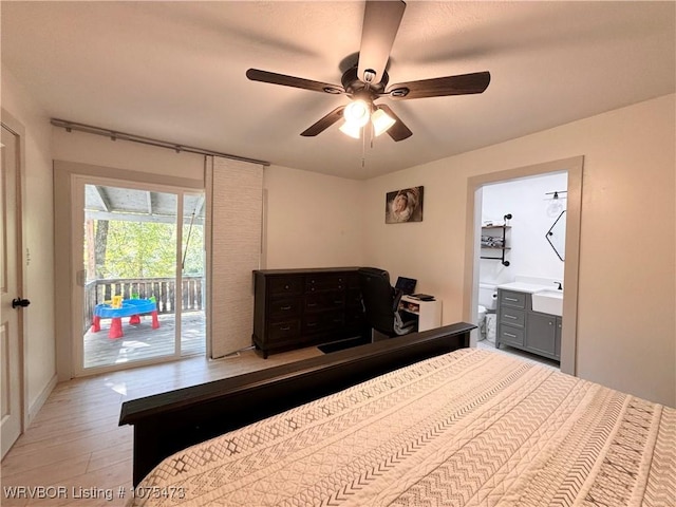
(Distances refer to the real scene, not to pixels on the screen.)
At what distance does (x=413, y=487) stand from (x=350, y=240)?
3.70 metres

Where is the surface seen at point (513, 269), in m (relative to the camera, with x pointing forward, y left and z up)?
(4.02, -2.55, -0.24)

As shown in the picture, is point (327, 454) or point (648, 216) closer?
point (327, 454)

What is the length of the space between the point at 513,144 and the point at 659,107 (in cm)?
90

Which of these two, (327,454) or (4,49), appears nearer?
(327,454)

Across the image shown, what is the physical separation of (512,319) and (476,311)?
2.61ft

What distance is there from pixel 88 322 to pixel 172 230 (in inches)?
47.5

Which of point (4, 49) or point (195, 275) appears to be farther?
point (195, 275)

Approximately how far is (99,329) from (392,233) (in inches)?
143

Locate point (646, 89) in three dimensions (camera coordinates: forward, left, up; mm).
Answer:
(1771, -1969, 1047)

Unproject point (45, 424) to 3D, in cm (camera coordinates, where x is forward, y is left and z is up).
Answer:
(200, 210, -123)

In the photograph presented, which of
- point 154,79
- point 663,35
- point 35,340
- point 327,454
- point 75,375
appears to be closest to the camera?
point 327,454

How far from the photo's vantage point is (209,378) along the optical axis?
2758 mm

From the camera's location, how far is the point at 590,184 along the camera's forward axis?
85.6 inches

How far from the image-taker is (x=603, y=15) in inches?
48.2

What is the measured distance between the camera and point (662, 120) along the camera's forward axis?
1846 mm

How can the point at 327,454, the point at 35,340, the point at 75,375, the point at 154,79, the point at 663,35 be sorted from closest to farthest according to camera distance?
the point at 327,454 → the point at 663,35 → the point at 154,79 → the point at 35,340 → the point at 75,375

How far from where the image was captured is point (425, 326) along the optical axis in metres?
3.16

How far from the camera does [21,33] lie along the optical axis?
1.40m

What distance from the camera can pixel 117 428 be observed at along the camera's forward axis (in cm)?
199

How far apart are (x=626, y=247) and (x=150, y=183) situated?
4.23 metres

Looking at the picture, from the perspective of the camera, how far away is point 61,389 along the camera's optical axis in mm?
2467

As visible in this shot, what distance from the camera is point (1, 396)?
1663mm
